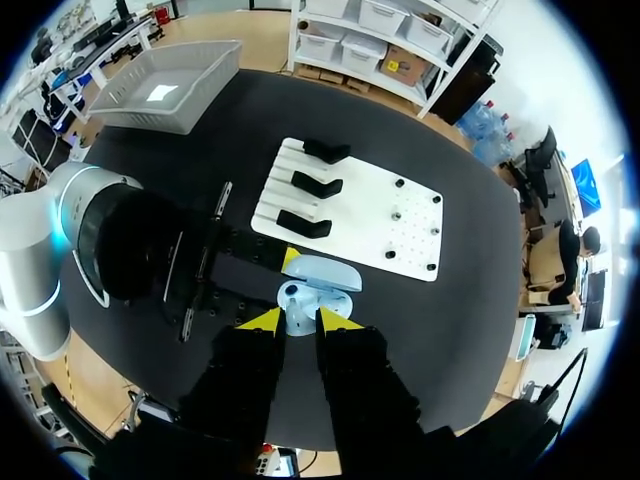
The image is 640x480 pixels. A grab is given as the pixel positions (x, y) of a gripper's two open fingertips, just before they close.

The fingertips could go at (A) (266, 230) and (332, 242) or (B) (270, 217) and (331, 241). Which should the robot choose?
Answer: B

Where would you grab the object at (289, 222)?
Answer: [[268, 222], [333, 236]]

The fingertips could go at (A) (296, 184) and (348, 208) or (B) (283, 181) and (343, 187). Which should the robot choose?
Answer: B

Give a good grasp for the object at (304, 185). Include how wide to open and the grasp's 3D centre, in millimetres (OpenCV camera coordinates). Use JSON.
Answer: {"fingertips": [[288, 177], [339, 201]], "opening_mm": 78, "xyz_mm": [9, -61, 288]}

